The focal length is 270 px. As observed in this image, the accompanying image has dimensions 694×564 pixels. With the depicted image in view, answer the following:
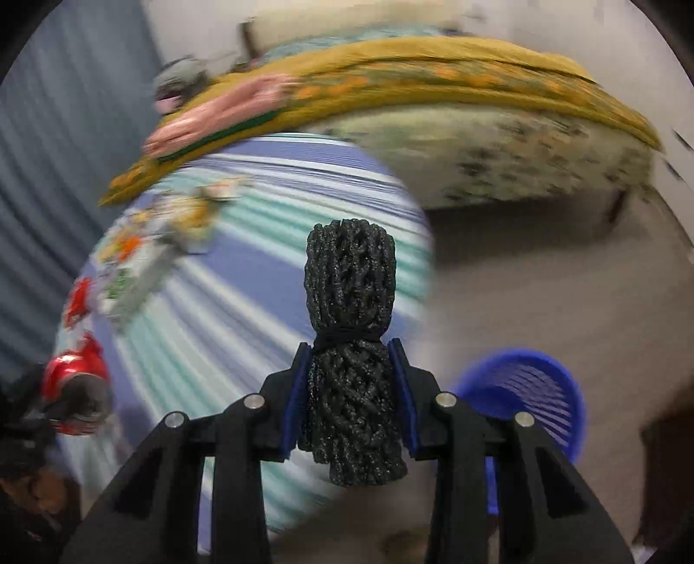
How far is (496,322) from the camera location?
2.042 ft

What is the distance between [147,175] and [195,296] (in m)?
0.485

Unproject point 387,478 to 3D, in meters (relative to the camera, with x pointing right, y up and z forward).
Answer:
(0.015, -0.069, 0.077)

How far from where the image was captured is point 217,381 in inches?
7.49

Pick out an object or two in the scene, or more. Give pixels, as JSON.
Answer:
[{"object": "grey curtain", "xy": [56, 173]}, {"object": "blue slatted basket", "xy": [528, 400]}]

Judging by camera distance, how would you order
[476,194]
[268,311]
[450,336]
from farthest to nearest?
[450,336] > [476,194] > [268,311]

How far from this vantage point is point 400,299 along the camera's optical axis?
201mm

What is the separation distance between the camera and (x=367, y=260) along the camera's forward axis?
119 mm

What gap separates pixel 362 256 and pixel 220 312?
16.9 centimetres

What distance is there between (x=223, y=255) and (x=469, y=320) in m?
0.605

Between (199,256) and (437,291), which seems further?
(437,291)

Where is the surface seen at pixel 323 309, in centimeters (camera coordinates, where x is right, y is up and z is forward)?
(-1.0, -0.9, 11.6)

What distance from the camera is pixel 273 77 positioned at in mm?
406

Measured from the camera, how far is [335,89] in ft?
1.399

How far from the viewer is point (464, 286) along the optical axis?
0.695m

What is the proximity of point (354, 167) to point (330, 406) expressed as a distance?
29.5 centimetres

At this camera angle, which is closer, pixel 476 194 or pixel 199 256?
pixel 199 256

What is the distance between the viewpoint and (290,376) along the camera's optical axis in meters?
0.091
